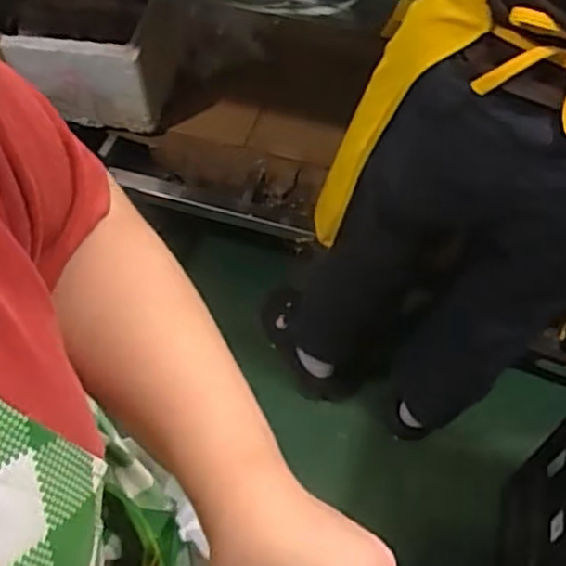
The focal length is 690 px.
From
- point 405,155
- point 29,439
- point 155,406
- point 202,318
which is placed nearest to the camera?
point 29,439

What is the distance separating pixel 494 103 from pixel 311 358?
0.812m

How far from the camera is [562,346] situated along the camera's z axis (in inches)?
54.79

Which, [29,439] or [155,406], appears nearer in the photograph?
[29,439]

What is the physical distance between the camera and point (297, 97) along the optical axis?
166.7cm

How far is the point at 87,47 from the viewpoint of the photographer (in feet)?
4.548

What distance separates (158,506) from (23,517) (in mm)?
350

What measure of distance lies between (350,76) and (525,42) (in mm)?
992

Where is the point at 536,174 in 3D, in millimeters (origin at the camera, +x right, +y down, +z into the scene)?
(264, -114, 704)

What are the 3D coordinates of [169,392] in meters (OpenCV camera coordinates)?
(-0.056, 0.052, 0.360)

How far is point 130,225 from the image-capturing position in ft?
1.341

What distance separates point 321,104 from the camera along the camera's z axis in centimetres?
164.9

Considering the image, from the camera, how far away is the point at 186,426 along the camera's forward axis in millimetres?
356

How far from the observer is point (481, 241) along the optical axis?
0.888 m

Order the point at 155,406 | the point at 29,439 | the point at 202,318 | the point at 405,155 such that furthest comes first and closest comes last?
1. the point at 405,155
2. the point at 202,318
3. the point at 155,406
4. the point at 29,439

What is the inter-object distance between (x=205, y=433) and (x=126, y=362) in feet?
0.177

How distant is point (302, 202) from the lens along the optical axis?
1.464 metres

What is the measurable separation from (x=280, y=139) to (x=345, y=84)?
0.227m

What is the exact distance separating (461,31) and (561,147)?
0.154m

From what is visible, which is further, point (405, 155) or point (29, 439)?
point (405, 155)

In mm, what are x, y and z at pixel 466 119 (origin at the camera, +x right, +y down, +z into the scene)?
(195, -176, 715)

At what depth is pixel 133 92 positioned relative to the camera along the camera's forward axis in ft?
4.778
